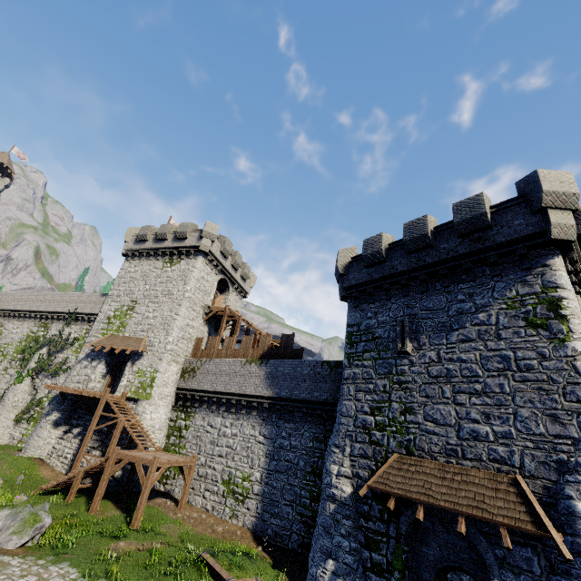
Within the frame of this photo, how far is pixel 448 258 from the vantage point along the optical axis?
1363 centimetres

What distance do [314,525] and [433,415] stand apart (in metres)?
9.36

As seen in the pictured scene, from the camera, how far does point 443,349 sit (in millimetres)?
12609

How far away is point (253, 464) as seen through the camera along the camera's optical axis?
18750 millimetres

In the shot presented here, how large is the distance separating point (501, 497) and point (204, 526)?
15932mm

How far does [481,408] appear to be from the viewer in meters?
10.8

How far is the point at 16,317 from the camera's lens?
3659 cm

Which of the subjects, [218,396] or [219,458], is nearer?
[219,458]

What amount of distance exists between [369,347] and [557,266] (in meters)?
8.32

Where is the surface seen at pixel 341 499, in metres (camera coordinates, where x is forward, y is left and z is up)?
(12.88, -2.27, -9.27)

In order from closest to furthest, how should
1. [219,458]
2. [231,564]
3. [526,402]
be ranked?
1. [526,402]
2. [231,564]
3. [219,458]

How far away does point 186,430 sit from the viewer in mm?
22938

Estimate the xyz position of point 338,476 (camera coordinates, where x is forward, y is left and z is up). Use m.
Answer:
(13.52, -2.22, -8.64)

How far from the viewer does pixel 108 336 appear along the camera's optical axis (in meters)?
26.7

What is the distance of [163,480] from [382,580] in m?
17.4

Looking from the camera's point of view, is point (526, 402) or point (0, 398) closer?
point (526, 402)

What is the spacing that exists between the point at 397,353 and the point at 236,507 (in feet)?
46.0

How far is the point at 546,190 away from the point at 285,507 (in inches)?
786

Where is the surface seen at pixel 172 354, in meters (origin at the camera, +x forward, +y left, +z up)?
(24.75, 10.02, -5.45)

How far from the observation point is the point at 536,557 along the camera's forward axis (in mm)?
8383

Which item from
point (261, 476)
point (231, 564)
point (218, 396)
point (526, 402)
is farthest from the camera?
point (218, 396)

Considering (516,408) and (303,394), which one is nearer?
(516,408)

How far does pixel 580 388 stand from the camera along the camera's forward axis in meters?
9.14
